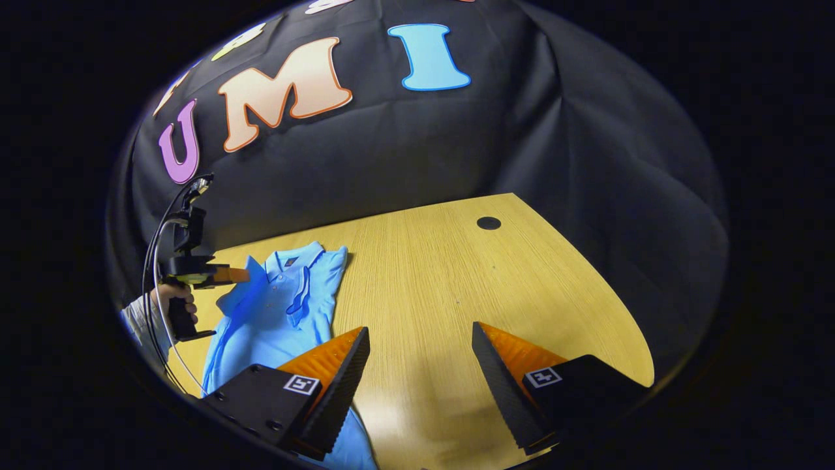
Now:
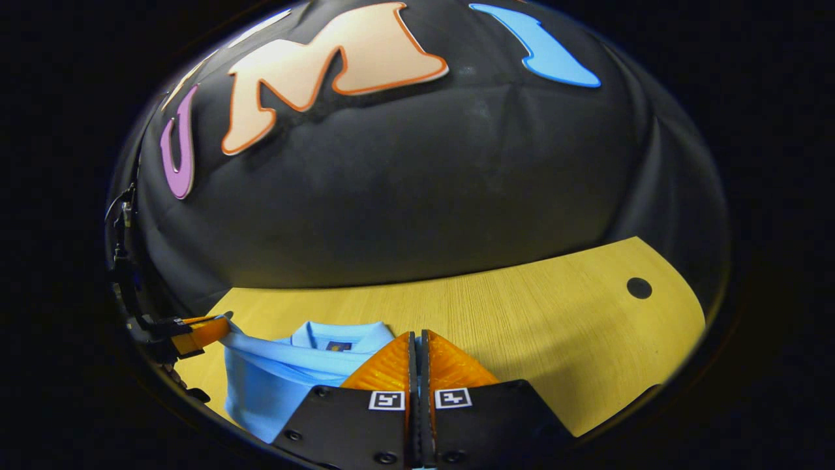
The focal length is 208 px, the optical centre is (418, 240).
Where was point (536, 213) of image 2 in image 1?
[408, 177]
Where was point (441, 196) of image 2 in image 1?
[348, 171]
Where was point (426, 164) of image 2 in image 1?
[339, 154]
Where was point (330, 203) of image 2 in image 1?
[291, 178]
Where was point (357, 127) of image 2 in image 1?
[304, 136]
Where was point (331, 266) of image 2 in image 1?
[291, 216]
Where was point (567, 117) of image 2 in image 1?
[431, 115]
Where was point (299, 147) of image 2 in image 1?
[273, 148]
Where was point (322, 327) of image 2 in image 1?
[284, 252]
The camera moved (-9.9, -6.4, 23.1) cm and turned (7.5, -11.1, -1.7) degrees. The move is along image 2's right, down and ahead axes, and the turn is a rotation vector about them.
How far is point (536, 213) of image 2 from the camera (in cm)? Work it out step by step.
In image 1: (408, 177)
Lens distortion: too large to triangulate
Depth by eye ≈ 27.3 cm
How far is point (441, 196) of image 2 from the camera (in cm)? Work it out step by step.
In image 1: (348, 171)
Lens distortion: too large to triangulate
Depth by eye ≈ 26.6 cm
